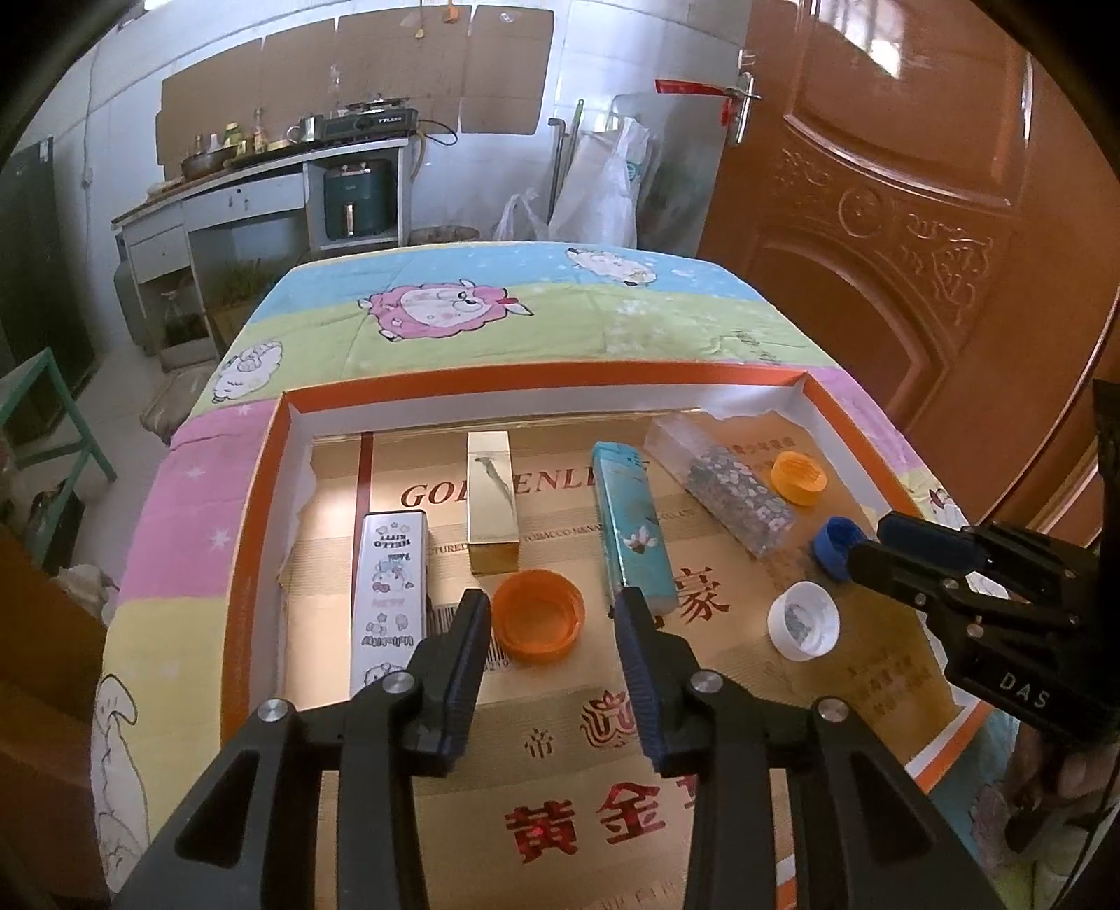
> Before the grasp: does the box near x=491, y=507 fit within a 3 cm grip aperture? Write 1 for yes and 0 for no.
1
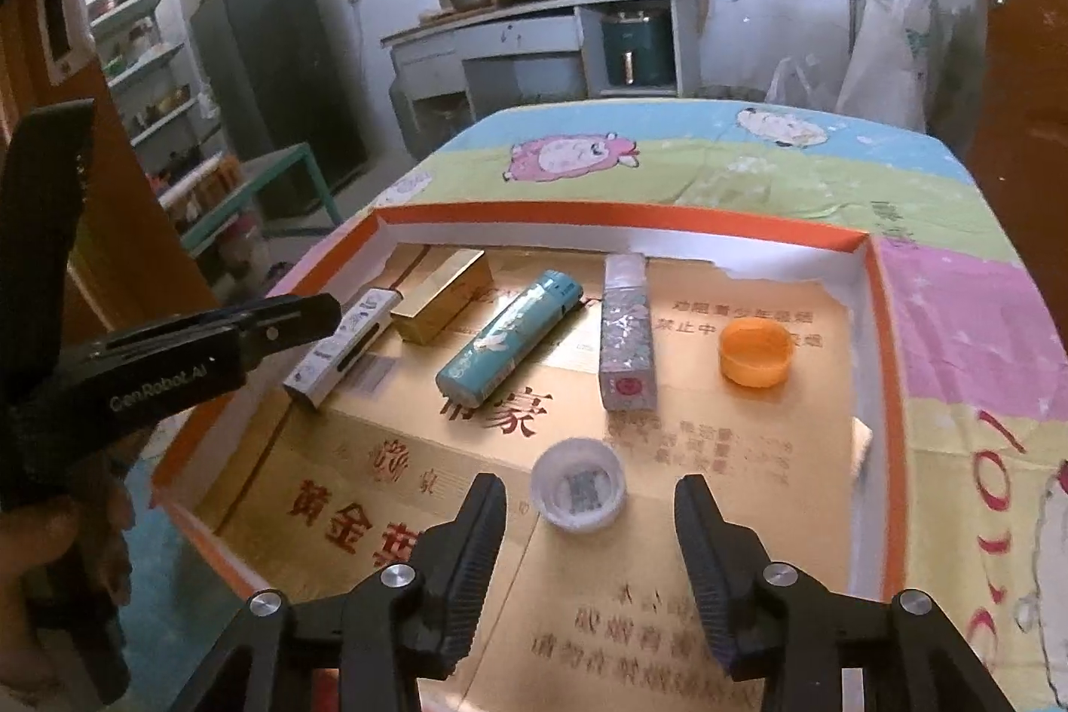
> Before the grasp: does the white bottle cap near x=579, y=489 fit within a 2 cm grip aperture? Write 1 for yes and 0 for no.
0
